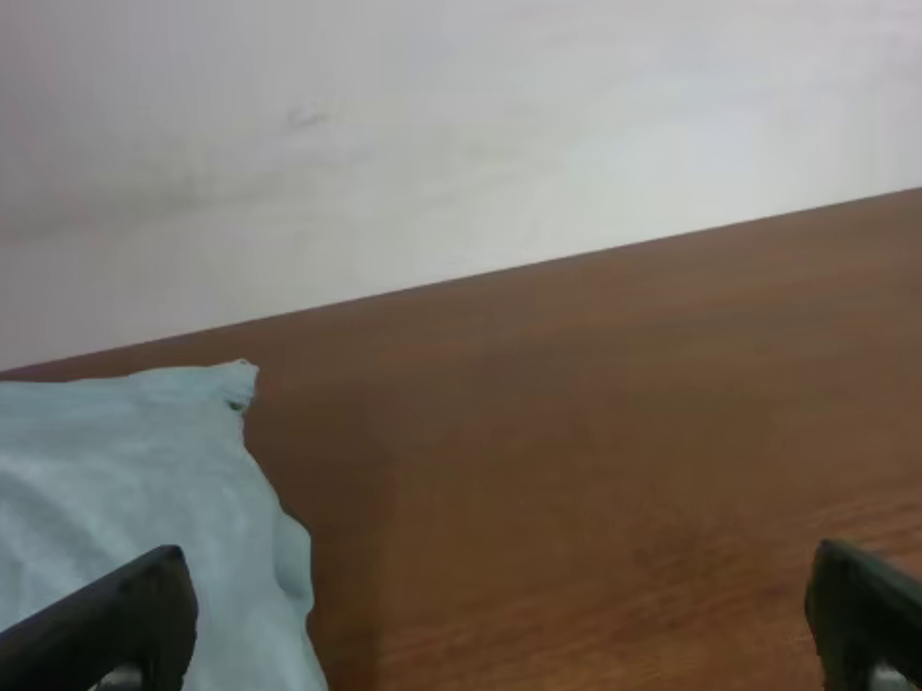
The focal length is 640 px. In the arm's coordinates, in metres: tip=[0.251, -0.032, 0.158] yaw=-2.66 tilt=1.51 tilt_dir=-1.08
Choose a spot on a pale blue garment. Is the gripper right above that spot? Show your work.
Pale blue garment: pixel (49, 477)
Where the gripper would land: below the image
Error right in the image ≈ -0.174 m
Error up in the image ≈ 0.111 m
Image right, in the arm's axes = (cos(yaw), sin(yaw)) = (cos(-2.66), sin(-2.66)) = (-0.886, -0.463)
Image up, in the arm's axes = (-sin(yaw), cos(yaw)) = (0.463, -0.886)
Move = error right · image right + error up · image up = -0.174 · (-0.886, -0.463) + 0.111 · (0.463, -0.886) = (0.206, -0.018) m
Target = tip + move = (0.251, -0.032) + (0.206, -0.018) = (0.457, -0.050) m
Length of the move = √(0.206² + (-0.018)²) = 0.207 m
Lined up (within 0.02 m)? 0.207 ≥ 0.02, so no
